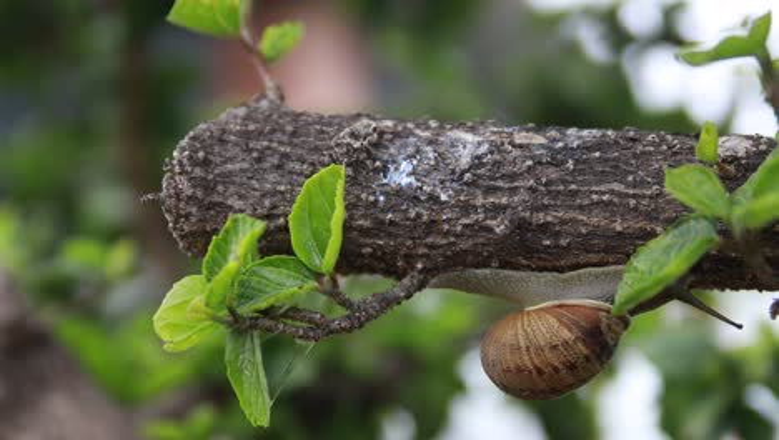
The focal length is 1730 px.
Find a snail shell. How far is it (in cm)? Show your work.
Location: (551, 347)
Edges: (485, 369), (628, 322)
Size in pixels = sqrt((628 - 485)^2 + (369 - 322)^2) = 151 px
Actual size ≈ 3.2 cm
Depth = focal length * actual size / size in pixels = 1730 * 3.2 / 151 = 36.7 cm
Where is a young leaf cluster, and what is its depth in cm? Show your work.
Location: (257, 285)
Edges: (183, 349), (343, 169)
Size in pixels = sqrt((343 - 183)^2 + (349 - 169)^2) = 241 px
Actual size ≈ 4.8 cm
Depth = focal length * actual size / size in pixels = 1730 * 4.8 / 241 = 34.5 cm
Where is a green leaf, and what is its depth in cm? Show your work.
Location: (320, 219)
Edges: (313, 270), (327, 167)
Size in pixels = sqrt((327 - 313)^2 + (270 - 167)^2) = 104 px
Actual size ≈ 2.1 cm
Depth = focal length * actual size / size in pixels = 1730 * 2.1 / 104 = 34.9 cm
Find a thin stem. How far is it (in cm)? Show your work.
Location: (340, 322)
Edges: (233, 327), (423, 287)
Size in pixels = sqrt((423 - 233)^2 + (327 - 287)^2) = 194 px
Actual size ≈ 4.0 cm
Depth = focal length * actual size / size in pixels = 1730 * 4.0 / 194 = 35.7 cm
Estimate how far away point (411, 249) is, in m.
0.362
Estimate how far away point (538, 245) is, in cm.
35.9
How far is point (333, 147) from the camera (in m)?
0.368
